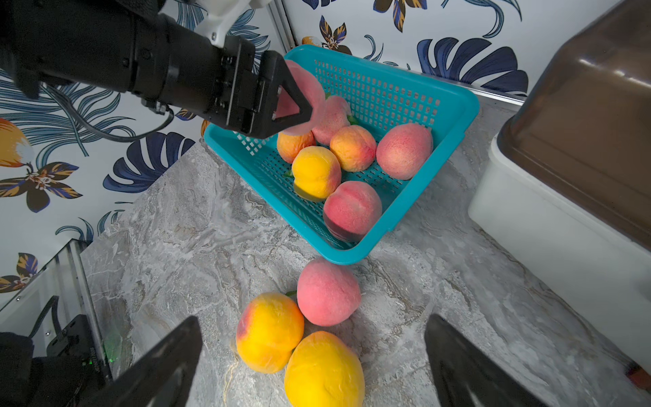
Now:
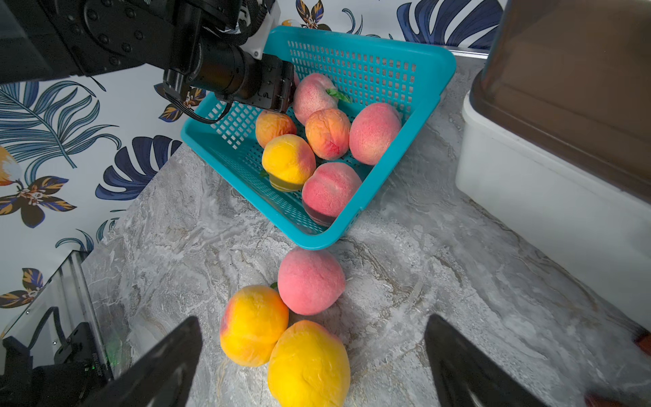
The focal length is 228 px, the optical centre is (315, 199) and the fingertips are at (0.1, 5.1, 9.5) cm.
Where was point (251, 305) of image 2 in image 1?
[272, 312]
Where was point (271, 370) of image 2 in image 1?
[290, 378]
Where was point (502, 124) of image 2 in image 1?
[526, 169]
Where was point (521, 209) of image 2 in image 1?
[532, 244]
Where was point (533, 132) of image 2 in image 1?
[555, 180]
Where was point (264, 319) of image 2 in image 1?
[284, 327]
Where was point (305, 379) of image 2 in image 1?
[327, 389]
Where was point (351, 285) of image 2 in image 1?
[364, 300]
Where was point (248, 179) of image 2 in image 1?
[270, 186]
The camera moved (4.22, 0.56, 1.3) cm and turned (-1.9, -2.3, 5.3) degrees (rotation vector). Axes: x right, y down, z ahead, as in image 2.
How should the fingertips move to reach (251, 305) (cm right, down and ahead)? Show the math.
Same point in image 1: (272, 312)
Lens distortion: small
Corrected for the turn = (272, 312) rotated by (1.9, 2.3, -5.3) degrees = (292, 305)
Shift in x = 292 − 251 = 41 px
Pixels from centre = 292 − 315 = -23 px
Depth = (focal length × move right − pixels from centre × move ahead) / shift = (228 × 4.22 − (-23) × 1.3) / 41 = (962.16 − (-29.9)) / 41 = 992.06 / 41 = 24.2 cm
Right of the camera ≈ -6.8 cm
Down from the camera ≈ 10.5 cm
Offset = (right, down, depth) − fingertips = (-6.8, 10.5, 24.2) − (0.1, 5.1, 9.5) = (-6.9, 5.4, 14.7) cm
Is that point where the fingertips would close? no
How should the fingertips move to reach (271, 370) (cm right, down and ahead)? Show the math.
Same point in image 1: (290, 378)
Lens distortion: small
Corrected for the turn = (290, 378) rotated by (1.9, 2.3, -5.3) degrees = (316, 367)
Shift in x = 316 − 271 = 45 px
Pixels from centre = 316 − 315 = 1 px
Depth = (focal length × move right − pixels from centre × move ahead) / shift = (228 × 4.22 − 1 × 1.3) / 45 = (962.16 − 1.3) / 45 = 960.86 / 45 = 21.4 cm
Right of the camera ≈ -4.1 cm
Down from the camera ≈ 15.0 cm
Offset = (right, down, depth) − fingertips = (-4.1, 15.0, 21.4) − (0.1, 5.1, 9.5) = (-4.2, 9.9, 11.9) cm
Is that point where the fingertips would close? no
